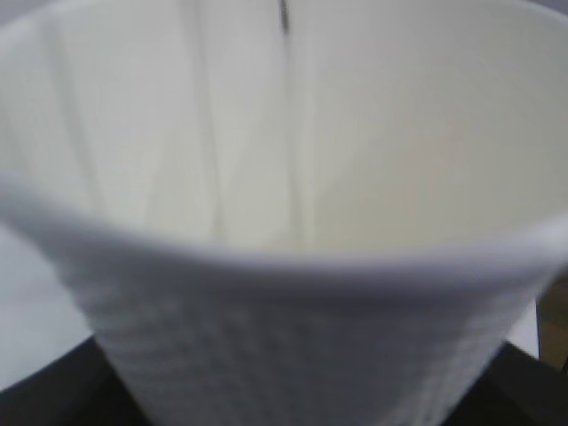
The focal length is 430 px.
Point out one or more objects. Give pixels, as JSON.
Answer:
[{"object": "paper cup", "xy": [292, 266]}]

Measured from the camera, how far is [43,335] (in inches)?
11.55

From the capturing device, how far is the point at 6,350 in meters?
0.28

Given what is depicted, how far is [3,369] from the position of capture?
10.64 inches
